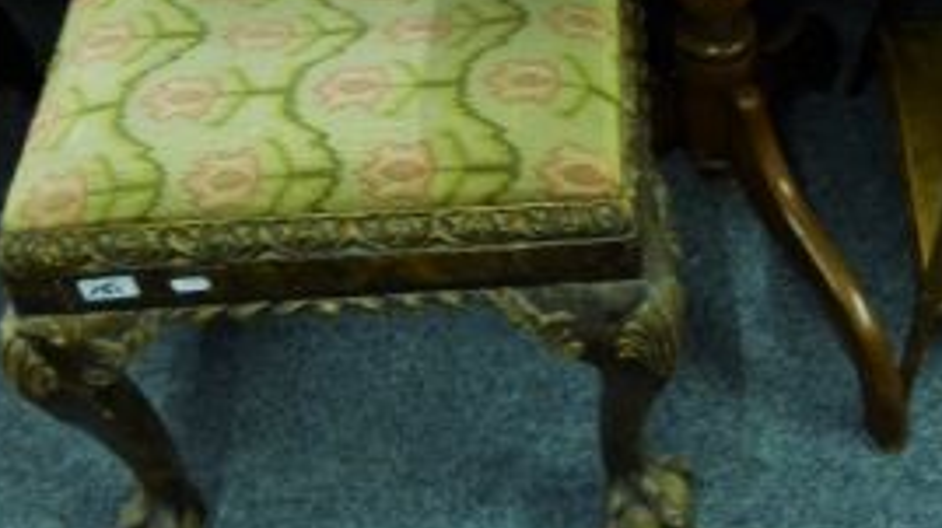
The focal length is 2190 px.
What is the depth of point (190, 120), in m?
1.417
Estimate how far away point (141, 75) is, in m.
1.443
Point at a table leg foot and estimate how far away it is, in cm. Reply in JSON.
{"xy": [821, 267], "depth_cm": 170.1}
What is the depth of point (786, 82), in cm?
194.3
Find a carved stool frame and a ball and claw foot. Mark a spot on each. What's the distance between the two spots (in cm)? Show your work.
Carved stool frame: at (548, 312), depth ≈ 145.8 cm
Ball and claw foot: at (649, 508), depth ≈ 164.5 cm
Difference in the image plane ≈ 19.2 cm
Depth difference = 164.5 - 145.8 = 18.7 cm
Distance = √(difference in the image plane² + depth difference²) = √(19.2² + 18.7²) = 26.8 cm
